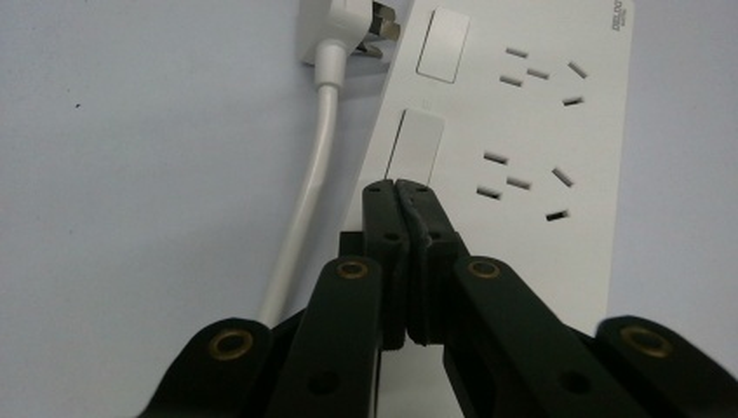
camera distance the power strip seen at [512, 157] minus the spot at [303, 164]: -21 mm
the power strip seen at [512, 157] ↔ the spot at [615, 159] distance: 37 mm
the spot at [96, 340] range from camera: 124 mm
